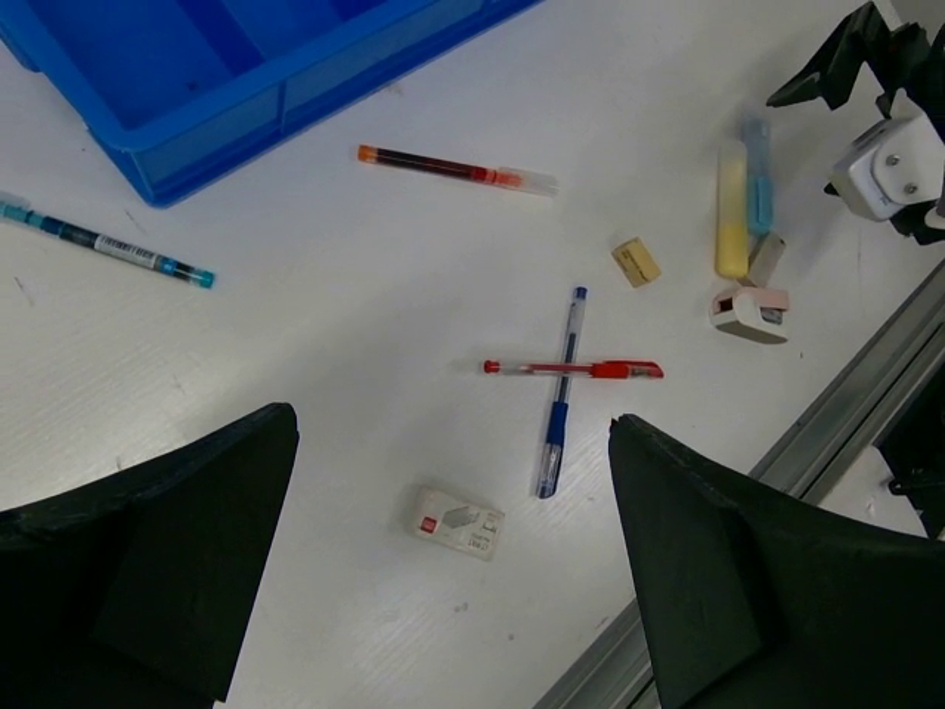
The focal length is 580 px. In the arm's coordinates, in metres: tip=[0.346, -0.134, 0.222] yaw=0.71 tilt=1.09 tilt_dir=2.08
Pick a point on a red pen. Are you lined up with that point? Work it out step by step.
Red pen: at (614, 368)
Where the gripper would land if it went straight down: (338, 444)
Gap right in the picture: about 0.187 m
Gap up in the picture: about 0.056 m
Picture right, in the arm's axes = (cos(yaw), sin(yaw)) = (cos(0.71), sin(0.71)) = (0.758, 0.652)
Picture up, in the arm's axes = (-sin(yaw), cos(yaw)) = (-0.652, 0.758)
Move = gap right * picture right + gap up * picture up = 0.187 * (0.758, 0.652) + 0.056 * (-0.652, 0.758) = (0.105, 0.164) m
Goal = tip + move = (0.346, -0.134) + (0.105, 0.164) = (0.451, 0.030) m
Length of the move = sqrt(0.105^2 + 0.164^2) = 0.195 m
Lined up (within 0.02 m)? 0.195 >= 0.02, so no
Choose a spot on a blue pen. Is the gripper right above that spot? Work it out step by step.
Blue pen: at (550, 473)
Where the gripper would land if it went straight down: (338, 444)
Gap right in the picture: about 0.139 m
Gap up in the picture: about -0.016 m
Picture right, in the arm's axes = (cos(yaw), sin(yaw)) = (cos(0.71), sin(0.71)) = (0.758, 0.652)
Picture up, in the arm's axes = (-sin(yaw), cos(yaw)) = (-0.652, 0.758)
Move = gap right * picture right + gap up * picture up = 0.139 * (0.758, 0.652) + (-0.016) * (-0.652, 0.758) = (0.116, 0.079) m
Goal = tip + move = (0.346, -0.134) + (0.116, 0.079) = (0.462, -0.055) m
Length of the move = sqrt(0.116^2 + 0.079^2) = 0.140 m
Lined up (within 0.02 m)? 0.140 >= 0.02, so no
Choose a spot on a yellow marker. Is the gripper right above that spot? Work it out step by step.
Yellow marker: at (733, 154)
Where the gripper would land if it went straight down: (338, 444)
Gap right in the picture: about 0.311 m
Gap up in the picture: about 0.244 m
Picture right, in the arm's axes = (cos(yaw), sin(yaw)) = (cos(0.71), sin(0.71)) = (0.758, 0.652)
Picture up, in the arm's axes = (-sin(yaw), cos(yaw)) = (-0.652, 0.758)
Move = gap right * picture right + gap up * picture up = 0.311 * (0.758, 0.652) + 0.244 * (-0.652, 0.758) = (0.077, 0.388) m
Goal = tip + move = (0.346, -0.134) + (0.077, 0.388) = (0.423, 0.254) m
Length of the move = sqrt(0.077^2 + 0.388^2) = 0.396 m
Lined up (within 0.02 m)? 0.396 >= 0.02, so no
